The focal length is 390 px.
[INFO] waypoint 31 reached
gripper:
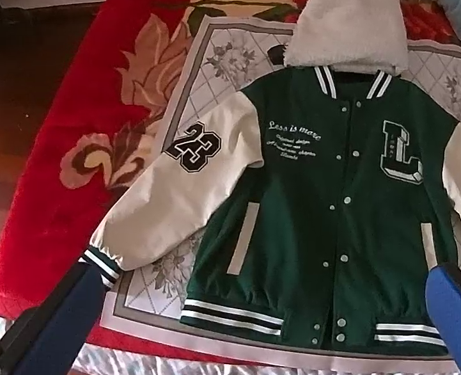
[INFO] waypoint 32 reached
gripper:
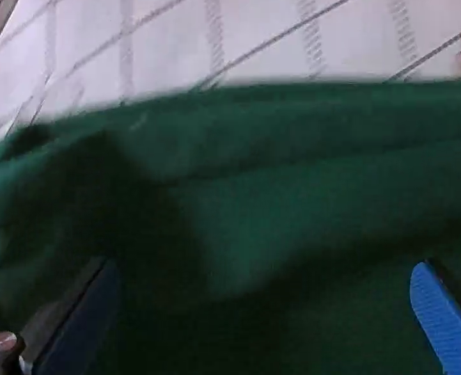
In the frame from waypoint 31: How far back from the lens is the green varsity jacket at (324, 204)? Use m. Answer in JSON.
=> {"estimate_m": 0.756}
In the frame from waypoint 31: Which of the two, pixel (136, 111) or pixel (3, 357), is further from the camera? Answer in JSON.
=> {"estimate": "pixel (136, 111)"}
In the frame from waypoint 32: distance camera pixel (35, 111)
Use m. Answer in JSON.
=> {"estimate_m": 0.213}
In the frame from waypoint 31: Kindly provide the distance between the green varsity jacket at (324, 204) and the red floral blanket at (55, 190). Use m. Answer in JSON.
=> {"estimate_m": 0.572}
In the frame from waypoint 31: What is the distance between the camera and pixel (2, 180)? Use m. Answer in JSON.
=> {"estimate_m": 1.360}
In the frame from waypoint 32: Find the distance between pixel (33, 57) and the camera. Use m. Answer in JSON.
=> {"estimate_m": 0.213}
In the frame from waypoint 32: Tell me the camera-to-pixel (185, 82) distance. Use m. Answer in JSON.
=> {"estimate_m": 0.200}
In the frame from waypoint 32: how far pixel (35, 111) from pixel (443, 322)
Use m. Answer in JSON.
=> {"estimate_m": 0.228}
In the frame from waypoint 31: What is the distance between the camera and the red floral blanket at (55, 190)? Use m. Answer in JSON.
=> {"estimate_m": 0.813}
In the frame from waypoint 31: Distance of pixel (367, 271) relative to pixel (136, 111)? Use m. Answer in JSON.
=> {"estimate_m": 0.616}
